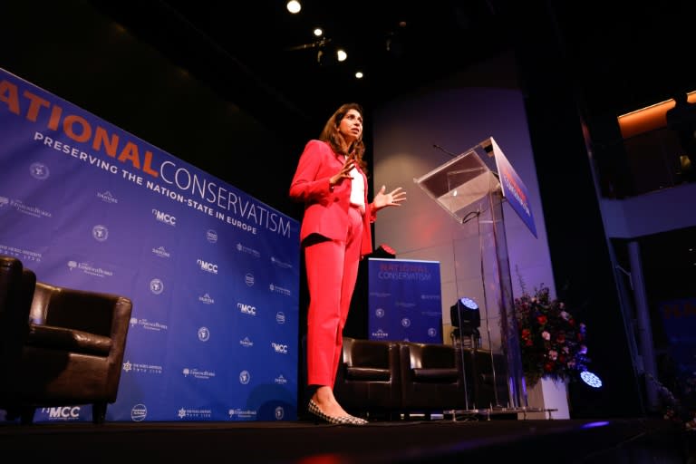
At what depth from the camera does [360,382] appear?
407cm

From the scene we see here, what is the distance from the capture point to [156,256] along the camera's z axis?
408 centimetres

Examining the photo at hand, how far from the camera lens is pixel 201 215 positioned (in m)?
4.63

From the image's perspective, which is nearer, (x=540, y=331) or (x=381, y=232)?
(x=540, y=331)

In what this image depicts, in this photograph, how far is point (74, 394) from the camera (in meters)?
2.59

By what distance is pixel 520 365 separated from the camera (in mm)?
2459

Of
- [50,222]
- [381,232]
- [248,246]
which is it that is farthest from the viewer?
[381,232]

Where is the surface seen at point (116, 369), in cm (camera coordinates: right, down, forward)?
(-144, 85, 284)

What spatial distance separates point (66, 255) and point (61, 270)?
13 cm

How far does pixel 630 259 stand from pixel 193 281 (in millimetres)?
6392

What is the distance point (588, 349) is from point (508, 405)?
3.37 m

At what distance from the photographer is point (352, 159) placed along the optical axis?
201cm

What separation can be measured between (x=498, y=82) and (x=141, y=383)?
5.95 meters

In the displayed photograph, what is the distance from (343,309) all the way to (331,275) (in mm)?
225

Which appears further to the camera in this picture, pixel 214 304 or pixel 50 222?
pixel 214 304

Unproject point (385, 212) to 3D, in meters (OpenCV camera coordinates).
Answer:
(0.59, -0.31, 7.21)

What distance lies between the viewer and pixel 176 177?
451cm

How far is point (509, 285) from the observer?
2496 mm

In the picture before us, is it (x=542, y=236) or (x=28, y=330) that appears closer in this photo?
(x=28, y=330)

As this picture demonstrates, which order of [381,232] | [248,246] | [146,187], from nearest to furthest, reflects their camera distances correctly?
[146,187] < [248,246] < [381,232]

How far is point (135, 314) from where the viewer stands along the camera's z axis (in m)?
3.77

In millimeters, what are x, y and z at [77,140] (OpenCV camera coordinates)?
(-2231, -751, 3762)

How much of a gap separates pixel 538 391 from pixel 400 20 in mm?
4613
